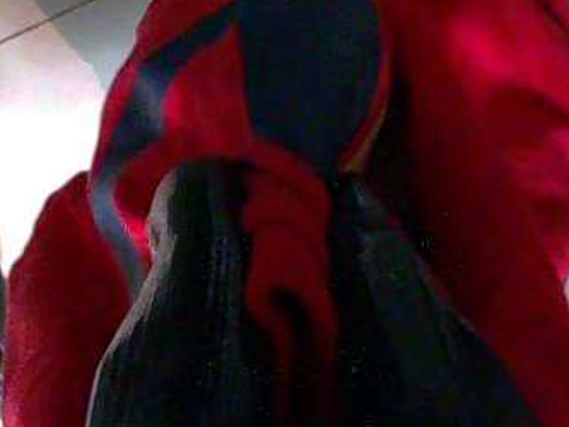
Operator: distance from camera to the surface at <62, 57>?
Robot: 61.2 centimeters
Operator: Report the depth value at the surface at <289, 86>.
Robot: 10.2 centimeters
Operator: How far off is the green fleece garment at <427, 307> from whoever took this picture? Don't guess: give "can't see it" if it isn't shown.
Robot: can't see it
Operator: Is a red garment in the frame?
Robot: Yes
